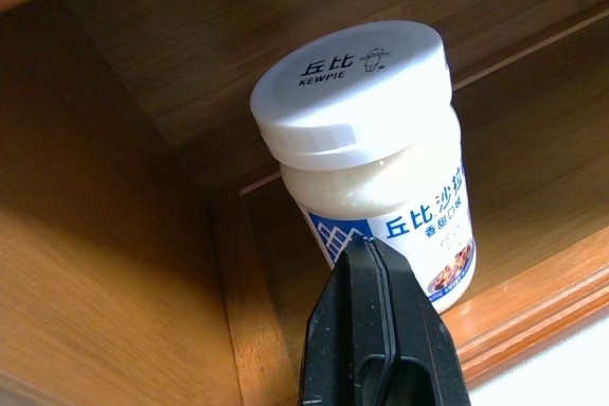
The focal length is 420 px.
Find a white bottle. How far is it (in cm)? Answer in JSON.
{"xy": [356, 118], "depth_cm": 10.0}
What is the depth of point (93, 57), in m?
0.199
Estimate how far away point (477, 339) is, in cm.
15.1
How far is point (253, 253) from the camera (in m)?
0.211
